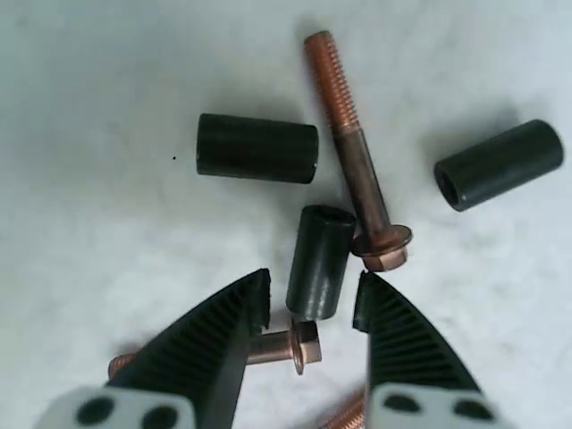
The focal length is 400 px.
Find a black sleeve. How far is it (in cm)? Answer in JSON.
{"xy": [321, 261], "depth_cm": 12.7}
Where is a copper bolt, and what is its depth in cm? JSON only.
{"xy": [355, 148], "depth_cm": 12.4}
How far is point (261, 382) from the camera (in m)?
0.160
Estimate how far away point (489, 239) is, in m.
0.154
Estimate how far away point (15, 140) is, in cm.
12.0
